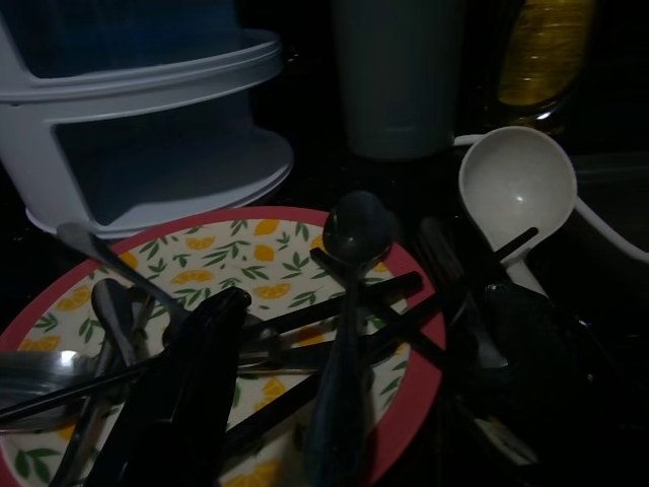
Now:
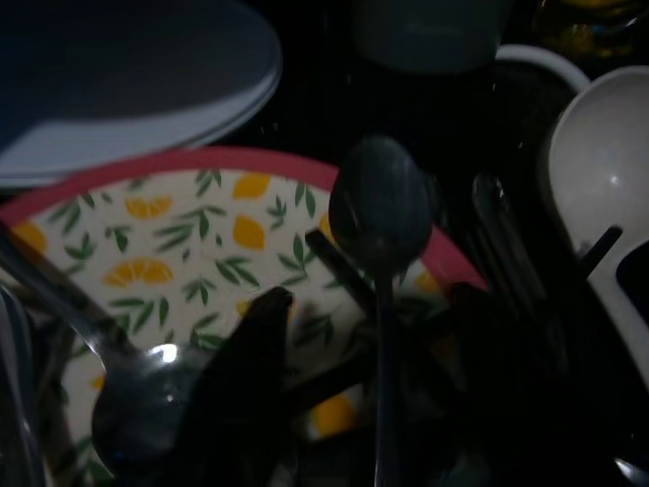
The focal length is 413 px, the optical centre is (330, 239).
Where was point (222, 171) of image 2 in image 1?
[248, 221]
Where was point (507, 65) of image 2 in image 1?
[460, 148]
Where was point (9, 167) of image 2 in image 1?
[117, 226]
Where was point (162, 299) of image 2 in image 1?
[206, 289]
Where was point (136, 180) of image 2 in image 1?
[193, 228]
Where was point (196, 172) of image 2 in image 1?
[231, 222]
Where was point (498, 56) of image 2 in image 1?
[454, 144]
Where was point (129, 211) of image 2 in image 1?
[188, 246]
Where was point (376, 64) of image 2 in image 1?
[363, 157]
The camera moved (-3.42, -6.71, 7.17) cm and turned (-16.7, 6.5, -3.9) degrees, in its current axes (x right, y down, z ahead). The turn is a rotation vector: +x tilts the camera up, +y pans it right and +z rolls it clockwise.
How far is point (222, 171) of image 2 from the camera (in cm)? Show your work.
In image 1: (248, 221)
Lens distortion: small
Without the rotation = (248, 221) rotated by (16.7, -6.5, 3.9) degrees = (197, 85)
Shift in y = 85 - 171 = -86 px
Pixels from centre = 85 - 239 = -154 px
Depth = (focal length * move down - pixels from centre * move ahead) / shift = (413 * (-6.71) - (-154) * 7.17) / (-86) = (-2771.23 - (-1104.18)) / (-86) = -1667.05 / (-86) = 19.4 cm
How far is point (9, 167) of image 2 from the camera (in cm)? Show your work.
In image 1: (117, 226)
Lens distortion: small
Without the rotation = (117, 226) rotated by (16.7, -6.5, 3.9) degrees = (44, 76)
Shift in y = 76 - 167 = -91 px
Pixels from centre = 76 - 239 = -163 px
Depth = (focal length * move down - pixels from centre * move ahead) / shift = (413 * (-6.71) - (-163) * 7.17) / (-91) = (-2771.23 - (-1168.71)) / (-91) = -1602.52 / (-91) = 17.6 cm
